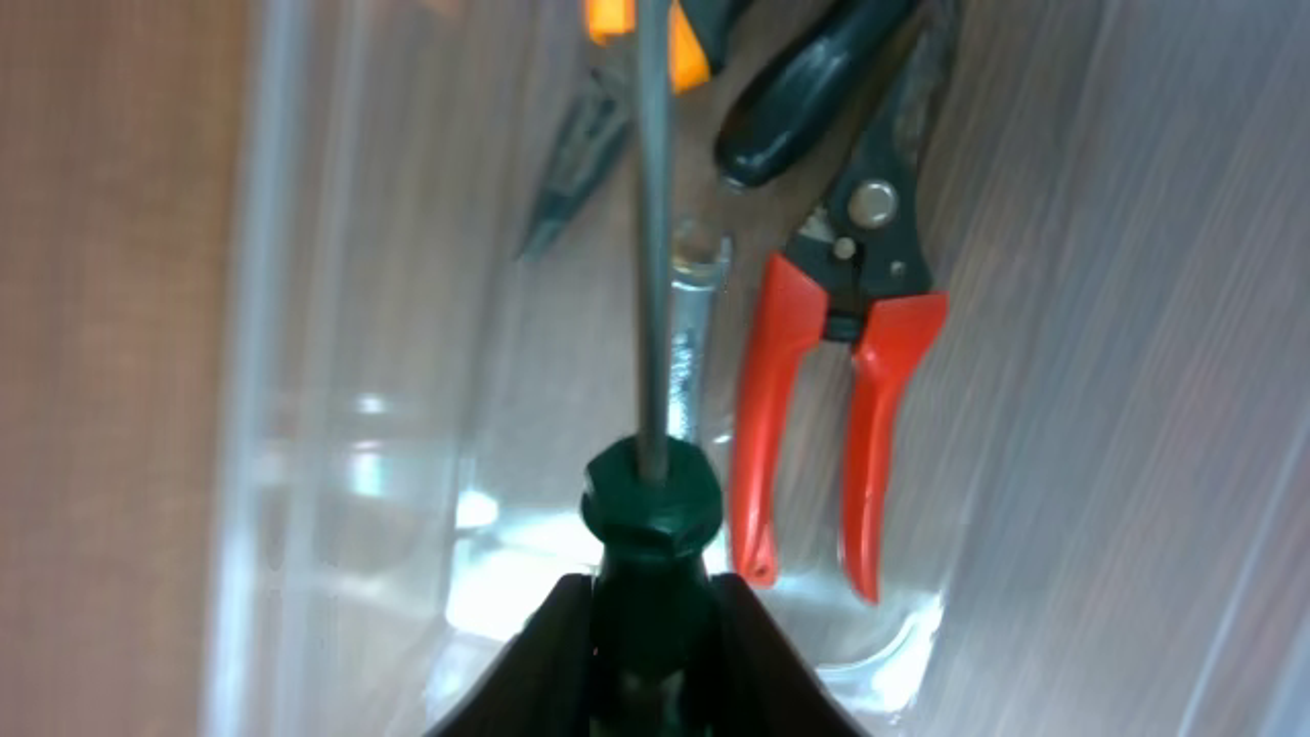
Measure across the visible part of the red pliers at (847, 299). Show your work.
Actual span ≈ 5.1 cm
Endpoints: (763, 279), (942, 322)
Span in pixels = sqrt((942 - 763)^2 + (322 - 279)^2) = 184 px
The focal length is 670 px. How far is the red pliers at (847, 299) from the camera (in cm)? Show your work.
Depth = focal length * actual span / span in pixels = 670 * 5.1 / 184 = 18.6 cm
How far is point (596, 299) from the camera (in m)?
0.204
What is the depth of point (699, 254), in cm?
19.8
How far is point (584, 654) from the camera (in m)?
0.079
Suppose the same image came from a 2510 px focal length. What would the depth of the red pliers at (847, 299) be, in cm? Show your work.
Depth = focal length * actual span / span in pixels = 2510 * 5.1 / 184 = 69.6 cm
